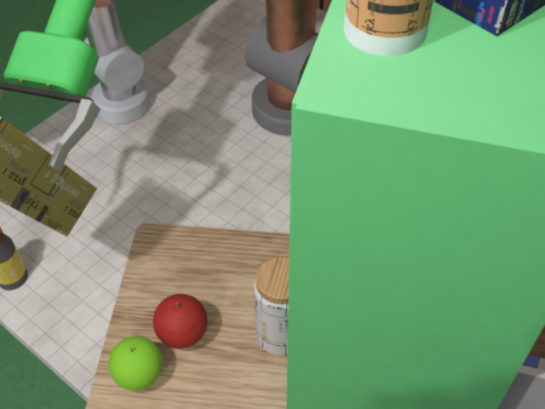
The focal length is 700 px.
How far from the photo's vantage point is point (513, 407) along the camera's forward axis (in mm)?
683

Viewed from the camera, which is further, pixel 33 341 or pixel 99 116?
pixel 99 116

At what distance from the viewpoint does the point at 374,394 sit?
0.708 metres

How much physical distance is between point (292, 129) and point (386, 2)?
0.099 metres

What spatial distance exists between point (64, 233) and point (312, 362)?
0.334 m

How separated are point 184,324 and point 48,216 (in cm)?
20.9

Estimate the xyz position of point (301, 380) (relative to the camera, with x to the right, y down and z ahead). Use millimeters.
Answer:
(30, 182, 729)

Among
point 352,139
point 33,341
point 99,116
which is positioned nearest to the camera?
point 352,139

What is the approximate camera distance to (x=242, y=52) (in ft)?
4.229

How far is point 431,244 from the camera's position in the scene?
50.7 cm

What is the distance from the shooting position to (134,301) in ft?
3.104

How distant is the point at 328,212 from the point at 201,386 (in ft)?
1.430

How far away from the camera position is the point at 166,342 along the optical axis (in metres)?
0.869

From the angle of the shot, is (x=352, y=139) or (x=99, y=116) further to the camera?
(x=99, y=116)

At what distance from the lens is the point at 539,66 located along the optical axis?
0.468 metres

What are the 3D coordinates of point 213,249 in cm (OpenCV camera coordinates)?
(-8.4, 6.4, 100.1)

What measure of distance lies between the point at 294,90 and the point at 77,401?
945 mm

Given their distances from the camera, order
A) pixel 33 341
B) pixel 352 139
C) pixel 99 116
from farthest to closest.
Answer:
1. pixel 99 116
2. pixel 33 341
3. pixel 352 139

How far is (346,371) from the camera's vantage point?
27.07 inches

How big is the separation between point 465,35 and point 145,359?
53.4 centimetres

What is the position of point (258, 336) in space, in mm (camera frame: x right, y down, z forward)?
(-18, 166, 886)

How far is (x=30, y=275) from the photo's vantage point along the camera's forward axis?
38.45 inches
